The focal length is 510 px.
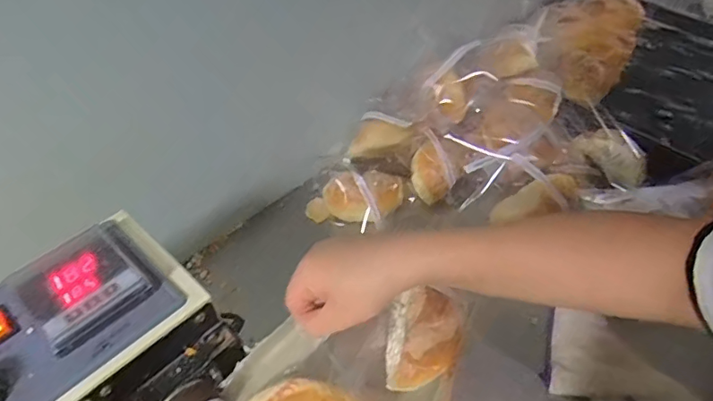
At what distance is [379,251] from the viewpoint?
15.14 inches

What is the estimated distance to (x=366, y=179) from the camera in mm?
725

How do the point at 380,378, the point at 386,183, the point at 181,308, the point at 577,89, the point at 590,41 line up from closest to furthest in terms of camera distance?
the point at 181,308 → the point at 380,378 → the point at 386,183 → the point at 577,89 → the point at 590,41

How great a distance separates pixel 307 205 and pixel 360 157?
0.352 ft

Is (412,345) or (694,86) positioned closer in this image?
(412,345)

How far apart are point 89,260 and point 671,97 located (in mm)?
898

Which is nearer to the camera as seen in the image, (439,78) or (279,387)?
(279,387)

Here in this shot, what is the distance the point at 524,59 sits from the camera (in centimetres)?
80.5

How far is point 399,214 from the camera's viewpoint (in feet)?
2.47

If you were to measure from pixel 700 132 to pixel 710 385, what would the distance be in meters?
0.42

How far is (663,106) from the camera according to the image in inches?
33.32

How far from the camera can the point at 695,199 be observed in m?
0.68

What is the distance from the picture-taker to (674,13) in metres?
1.01

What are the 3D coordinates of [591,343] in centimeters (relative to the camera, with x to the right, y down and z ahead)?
(27.5, 16.7, 60.1)

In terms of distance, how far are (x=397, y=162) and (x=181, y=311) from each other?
0.44 m

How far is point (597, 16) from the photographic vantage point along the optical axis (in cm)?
95.4

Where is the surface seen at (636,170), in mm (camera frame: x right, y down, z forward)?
(411, -44, 753)

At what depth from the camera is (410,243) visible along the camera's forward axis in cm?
37.9

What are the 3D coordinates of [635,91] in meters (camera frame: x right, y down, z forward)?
(0.473, -0.184, 0.869)

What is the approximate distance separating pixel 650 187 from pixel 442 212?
302 mm

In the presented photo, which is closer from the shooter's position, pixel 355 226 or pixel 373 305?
pixel 373 305

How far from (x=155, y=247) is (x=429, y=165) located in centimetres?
43.9

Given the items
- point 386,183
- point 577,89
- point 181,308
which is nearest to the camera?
point 181,308
